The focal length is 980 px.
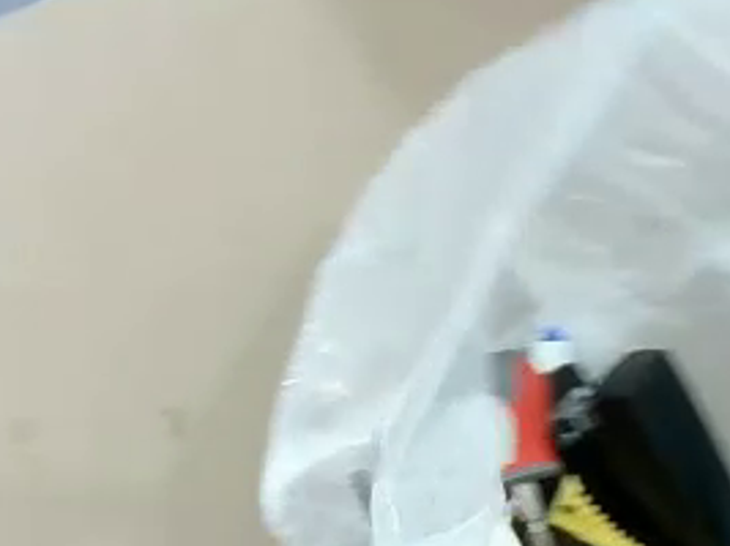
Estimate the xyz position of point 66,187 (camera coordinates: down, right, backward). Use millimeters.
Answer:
(-37, -120, -387)

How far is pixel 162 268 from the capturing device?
38.1 centimetres

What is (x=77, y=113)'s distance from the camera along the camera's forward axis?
396mm

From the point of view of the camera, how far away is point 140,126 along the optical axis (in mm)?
396

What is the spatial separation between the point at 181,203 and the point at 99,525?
12.9 cm

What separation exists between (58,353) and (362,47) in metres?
0.18

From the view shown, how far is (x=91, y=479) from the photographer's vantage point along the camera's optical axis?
35.7cm

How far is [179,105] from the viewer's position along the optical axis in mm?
400

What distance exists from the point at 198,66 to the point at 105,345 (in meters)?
0.12

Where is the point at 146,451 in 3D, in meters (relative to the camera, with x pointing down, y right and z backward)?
(0.066, -0.083, -0.362)

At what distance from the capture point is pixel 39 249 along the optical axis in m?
0.38

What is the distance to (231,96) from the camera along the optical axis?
40.2 centimetres

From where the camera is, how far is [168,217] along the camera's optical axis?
38.7cm

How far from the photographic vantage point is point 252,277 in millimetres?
383

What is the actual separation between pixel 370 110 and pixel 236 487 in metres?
0.16

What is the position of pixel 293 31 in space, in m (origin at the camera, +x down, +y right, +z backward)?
(-0.103, -0.031, -0.413)
